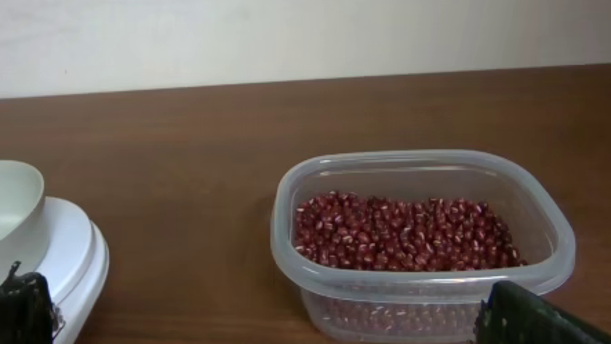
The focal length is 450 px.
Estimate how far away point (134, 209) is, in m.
0.405
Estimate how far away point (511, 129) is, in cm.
46.7
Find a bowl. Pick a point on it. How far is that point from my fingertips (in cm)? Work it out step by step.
Where the fingertips would meet: pixel (271, 300), depth ≈ 9.5 cm
Bowl: pixel (373, 307), depth ≈ 23.9 cm
Forward = object depth - fingertip depth = 23.9 - 9.5 = 14.4 cm
Right of the fingertips ≈ 5.4 cm
Down from the fingertips ≈ 5.7 cm
Distance = sqrt(forward^2 + right^2 + down^2) = sqrt(14.4^2 + 5.4^2 + 5.7^2) = 16.4 cm
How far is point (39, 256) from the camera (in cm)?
28.7
